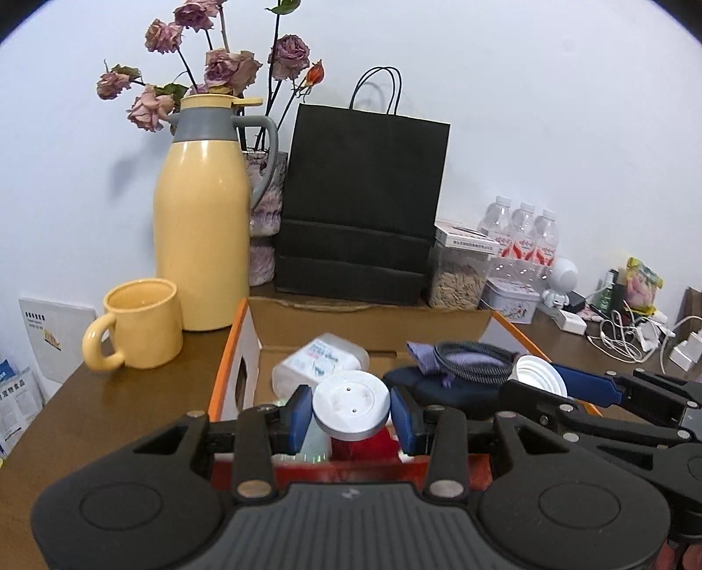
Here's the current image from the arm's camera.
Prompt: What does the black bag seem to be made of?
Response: Paper

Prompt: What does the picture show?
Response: A black gripper points at an open box of assorted items on a brown table, with a yellow jug, a mug, dried-looking flowers, a black bag and water bottles around it.

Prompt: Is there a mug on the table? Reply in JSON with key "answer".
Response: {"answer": "yes"}

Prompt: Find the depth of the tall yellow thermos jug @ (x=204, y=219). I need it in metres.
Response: 0.353 metres

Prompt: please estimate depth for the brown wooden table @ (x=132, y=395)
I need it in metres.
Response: 0.278 metres

